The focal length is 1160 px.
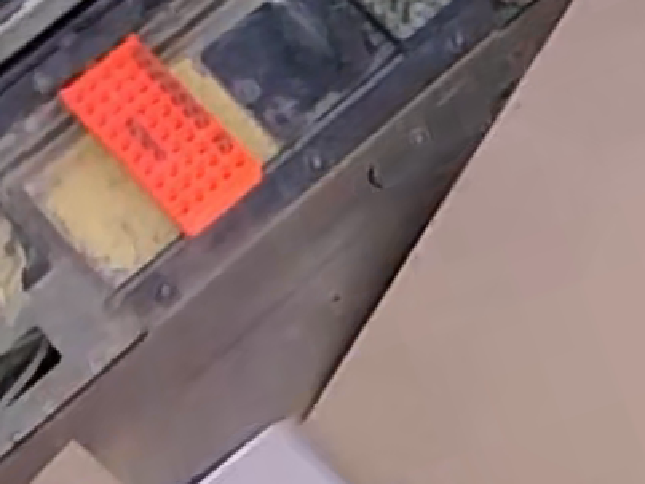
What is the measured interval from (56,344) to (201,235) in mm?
101

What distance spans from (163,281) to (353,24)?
20.4cm

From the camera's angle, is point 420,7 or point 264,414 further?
point 420,7

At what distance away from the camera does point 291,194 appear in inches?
25.29

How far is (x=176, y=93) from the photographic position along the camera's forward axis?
0.65m

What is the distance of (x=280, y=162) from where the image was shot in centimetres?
65.5

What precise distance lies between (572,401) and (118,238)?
0.27 m

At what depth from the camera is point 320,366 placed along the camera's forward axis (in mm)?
605

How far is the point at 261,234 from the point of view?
0.64 metres

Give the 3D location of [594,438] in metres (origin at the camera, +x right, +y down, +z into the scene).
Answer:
(0.151, 0.109, 0.646)

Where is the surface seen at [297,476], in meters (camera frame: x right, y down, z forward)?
(-0.015, 0.143, 0.706)

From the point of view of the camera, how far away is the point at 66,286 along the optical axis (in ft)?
2.14

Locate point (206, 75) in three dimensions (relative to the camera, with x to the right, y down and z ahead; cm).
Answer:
(-6.9, -9.9, 69.5)

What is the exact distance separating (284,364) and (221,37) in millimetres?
213

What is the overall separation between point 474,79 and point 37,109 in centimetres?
25.0

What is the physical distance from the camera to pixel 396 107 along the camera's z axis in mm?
663

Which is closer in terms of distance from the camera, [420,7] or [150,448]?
[150,448]

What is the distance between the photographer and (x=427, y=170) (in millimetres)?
645

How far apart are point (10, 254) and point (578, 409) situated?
1.067 ft

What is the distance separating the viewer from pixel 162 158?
0.64 meters
